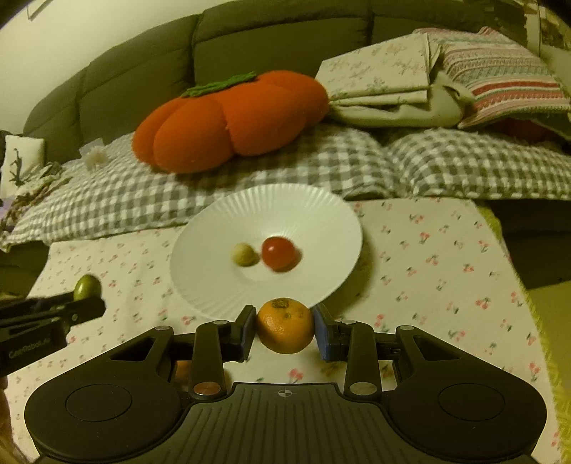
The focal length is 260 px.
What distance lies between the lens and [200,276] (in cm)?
28.4

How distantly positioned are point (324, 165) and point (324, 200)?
0.086m

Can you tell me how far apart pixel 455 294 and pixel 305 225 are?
0.194 metres

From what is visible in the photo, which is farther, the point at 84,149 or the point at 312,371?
the point at 84,149

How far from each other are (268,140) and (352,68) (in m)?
0.346

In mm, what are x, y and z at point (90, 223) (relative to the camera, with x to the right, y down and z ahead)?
(-383, -47, 419)

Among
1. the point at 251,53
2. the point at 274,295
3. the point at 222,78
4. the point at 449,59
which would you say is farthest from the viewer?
the point at 222,78

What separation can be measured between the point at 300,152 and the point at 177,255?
247 mm

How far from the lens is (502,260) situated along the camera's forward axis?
23.4 centimetres

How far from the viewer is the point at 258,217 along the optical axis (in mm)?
354

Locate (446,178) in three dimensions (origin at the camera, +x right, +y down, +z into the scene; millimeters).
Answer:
(236, -100, 331)

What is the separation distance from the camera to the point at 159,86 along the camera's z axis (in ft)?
2.435

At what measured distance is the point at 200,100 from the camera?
36.6 centimetres

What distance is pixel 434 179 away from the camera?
333mm

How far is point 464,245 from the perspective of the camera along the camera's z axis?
26.8 cm

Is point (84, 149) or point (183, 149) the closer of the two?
point (183, 149)

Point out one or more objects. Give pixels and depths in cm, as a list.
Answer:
- orange pumpkin cushion [228,121]: 34.4 cm
- small pale fruit [244,254]: 30.6 cm
- red tomato [278,252]: 28.6 cm
- checked blanket [428,164]: 35.2 cm
- cherry-print cloth [446,278]: 24.9 cm

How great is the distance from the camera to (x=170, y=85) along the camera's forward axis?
2.434ft
